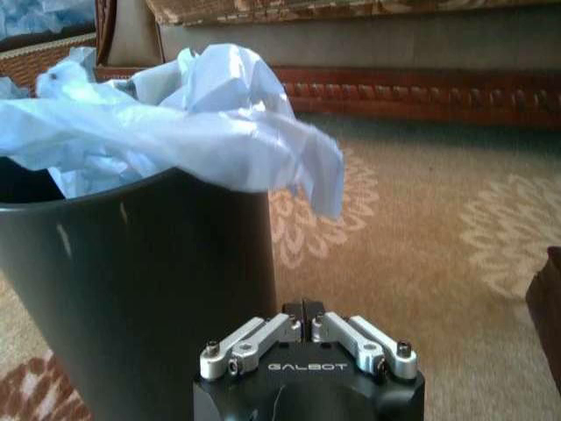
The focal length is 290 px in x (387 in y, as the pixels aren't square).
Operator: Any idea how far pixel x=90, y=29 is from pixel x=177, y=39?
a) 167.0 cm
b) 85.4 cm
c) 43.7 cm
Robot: b)
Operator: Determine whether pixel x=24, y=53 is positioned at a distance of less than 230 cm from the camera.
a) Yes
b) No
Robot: a)
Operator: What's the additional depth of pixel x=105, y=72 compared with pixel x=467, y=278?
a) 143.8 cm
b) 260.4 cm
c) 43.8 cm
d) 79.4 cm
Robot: c)
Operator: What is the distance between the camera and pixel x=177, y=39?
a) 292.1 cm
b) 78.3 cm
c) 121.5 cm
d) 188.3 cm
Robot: b)
